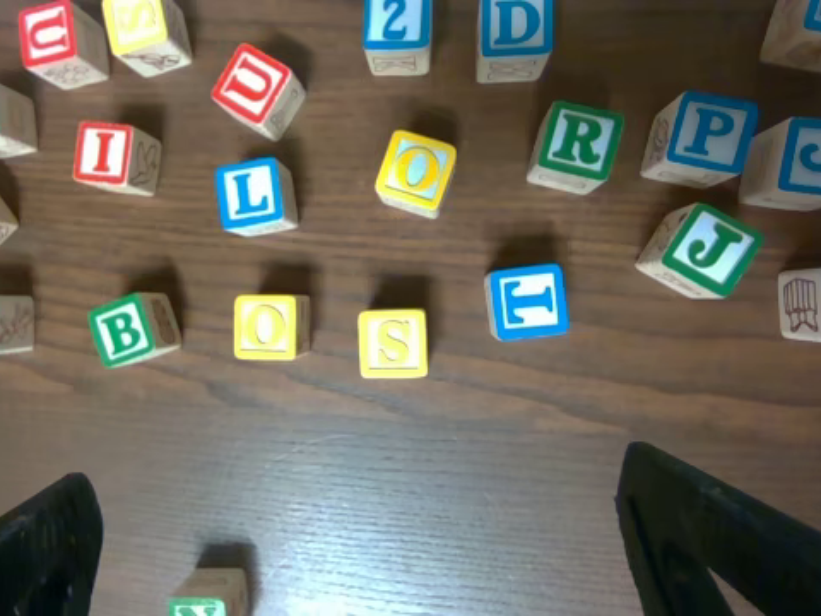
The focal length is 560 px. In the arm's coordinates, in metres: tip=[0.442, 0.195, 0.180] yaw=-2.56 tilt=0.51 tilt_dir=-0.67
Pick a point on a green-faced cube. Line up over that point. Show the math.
Green-faced cube: at (577, 144)
Where the gripper would land: (405, 394)
Gap right in the picture ~ 0.074 m
Gap up in the picture ~ 0.111 m
Picture right, in the arm's axes = (cos(yaw), sin(yaw)) = (cos(-2.56), sin(-2.56)) = (-0.836, -0.549)
Picture up, in the arm's axes = (-sin(yaw), cos(yaw)) = (0.549, -0.836)
Move = gap right * picture right + gap up * picture up = 0.074 * (-0.836, -0.549) + 0.111 * (0.549, -0.836) = (-0.001, -0.133) m
Goal = tip + move = (0.442, 0.195) + (-0.001, -0.133) = (0.441, 0.062) m
Length of the move = sqrt((-0.001)**2 + (-0.133)**2) = 0.133 m
Lined up already (within 0.02 m)? 0.133 >= 0.02, so no
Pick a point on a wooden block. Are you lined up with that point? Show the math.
Wooden block: at (804, 173)
Where the gripper would land: (405, 394)
Gap right in the picture ~ 0.161 m
Gap up in the picture ~ 0.095 m
Picture right, in the arm's axes = (cos(yaw), sin(yaw)) = (cos(-2.56), sin(-2.56)) = (-0.836, -0.549)
Picture up, in the arm's axes = (-sin(yaw), cos(yaw)) = (0.549, -0.836)
Move = gap right * picture right + gap up * picture up = 0.161 * (-0.836, -0.549) + 0.095 * (0.549, -0.836) = (-0.082, -0.168) m
Goal = tip + move = (0.442, 0.195) + (-0.082, -0.168) = (0.360, 0.027) m
Length of the move = sqrt((-0.082)**2 + (-0.168)**2) = 0.187 m
Lined up (within 0.02 m)? 0.187 >= 0.02, so no
